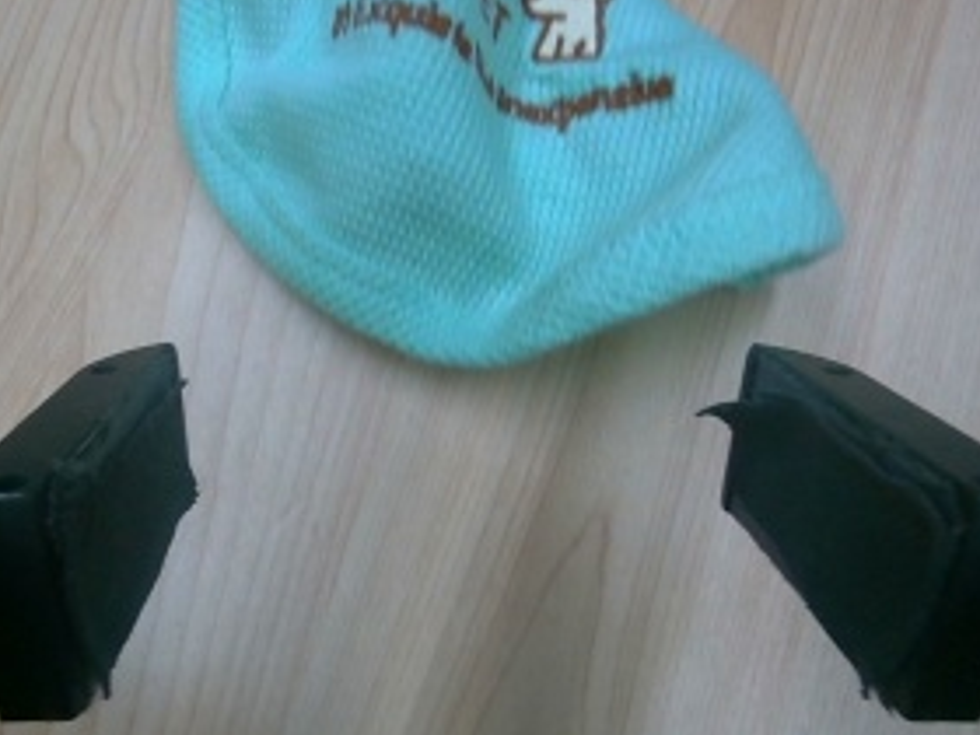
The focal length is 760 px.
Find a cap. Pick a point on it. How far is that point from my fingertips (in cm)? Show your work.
Where the fingertips would meet: pixel (467, 453), depth ≈ 11.4 cm
Cap: pixel (502, 155), depth ≈ 16.4 cm
Forward = object depth − fingertip depth = 16.4 − 11.4 = 5.0 cm
Right of the fingertips ≈ 1.2 cm
Down from the fingertips ≈ -6.1 cm
Total distance = √(forward² + right² + down²) = √(5.0² + 1.2² + (-6.1)²) = 8.0 cm
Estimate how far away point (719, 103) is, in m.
0.157
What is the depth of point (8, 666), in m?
0.074
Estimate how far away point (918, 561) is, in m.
0.070
